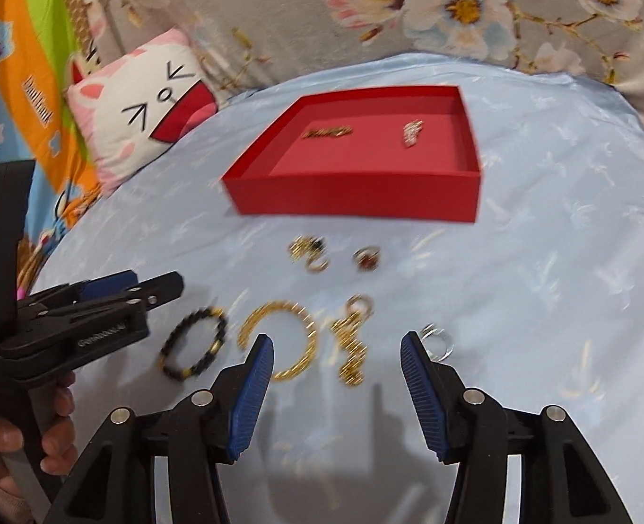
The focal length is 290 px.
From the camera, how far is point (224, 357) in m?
0.202

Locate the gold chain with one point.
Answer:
[352, 353]

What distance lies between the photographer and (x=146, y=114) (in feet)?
1.661

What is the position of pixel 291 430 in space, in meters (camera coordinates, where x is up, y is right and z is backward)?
(-0.102, -0.019, -0.156)

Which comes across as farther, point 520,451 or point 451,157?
point 451,157

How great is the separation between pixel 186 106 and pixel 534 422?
0.740 m

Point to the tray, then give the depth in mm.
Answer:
(359,197), 246 mm

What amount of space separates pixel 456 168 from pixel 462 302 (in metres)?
0.167

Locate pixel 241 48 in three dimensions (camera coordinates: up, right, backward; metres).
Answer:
(0.509, -0.198, -0.547)

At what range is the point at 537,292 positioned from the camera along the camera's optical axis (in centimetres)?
16.8

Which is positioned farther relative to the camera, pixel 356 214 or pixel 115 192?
pixel 115 192

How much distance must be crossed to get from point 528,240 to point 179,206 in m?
0.412

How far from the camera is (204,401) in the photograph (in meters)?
0.073

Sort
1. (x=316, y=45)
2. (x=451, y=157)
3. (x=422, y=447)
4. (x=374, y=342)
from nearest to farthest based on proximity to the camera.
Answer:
(x=422, y=447)
(x=374, y=342)
(x=451, y=157)
(x=316, y=45)

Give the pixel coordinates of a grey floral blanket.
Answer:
[430,7]

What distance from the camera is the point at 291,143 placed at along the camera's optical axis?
1.319 ft

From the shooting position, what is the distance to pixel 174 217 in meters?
0.356

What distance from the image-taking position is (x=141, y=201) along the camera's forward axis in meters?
0.434

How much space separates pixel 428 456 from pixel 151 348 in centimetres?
23.4

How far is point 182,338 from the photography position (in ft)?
0.730
